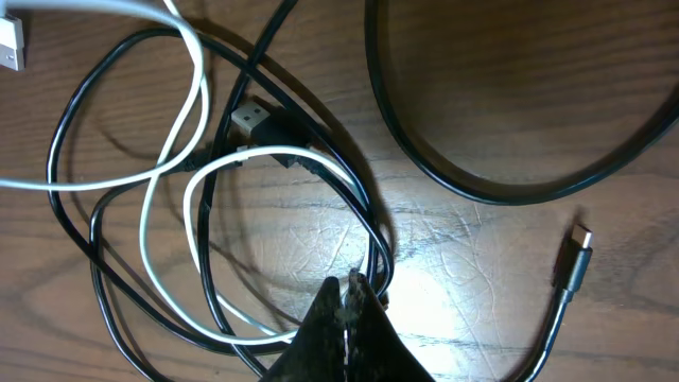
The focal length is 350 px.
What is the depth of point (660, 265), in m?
0.129
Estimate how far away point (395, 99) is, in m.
0.136
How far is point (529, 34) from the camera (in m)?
0.120
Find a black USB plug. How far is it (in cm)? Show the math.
Position in the image: (574, 258)
Edge pixels: (563, 289), (584, 227)
Apparent size = √((584 − 563)² + (289 − 227)²) = 65 px
Real size ≈ 2.6 cm
Depth = focal length × real size / apparent size = 350 × 2.6 / 65 = 14.0 cm
